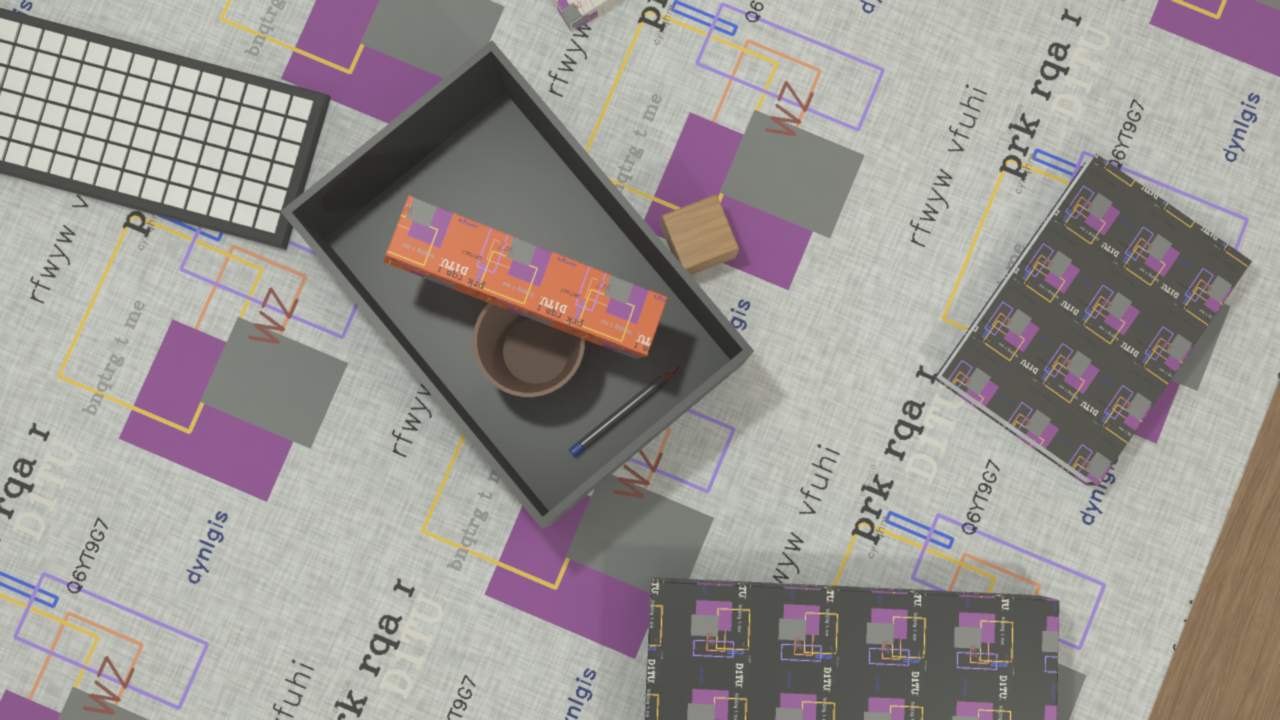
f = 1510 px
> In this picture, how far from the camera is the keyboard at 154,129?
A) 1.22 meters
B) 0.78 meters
A
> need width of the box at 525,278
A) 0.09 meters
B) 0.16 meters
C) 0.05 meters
C
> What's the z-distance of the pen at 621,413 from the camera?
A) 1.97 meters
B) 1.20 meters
B
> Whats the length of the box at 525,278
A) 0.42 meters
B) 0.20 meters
B
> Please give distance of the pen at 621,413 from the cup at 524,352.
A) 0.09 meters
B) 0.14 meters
A
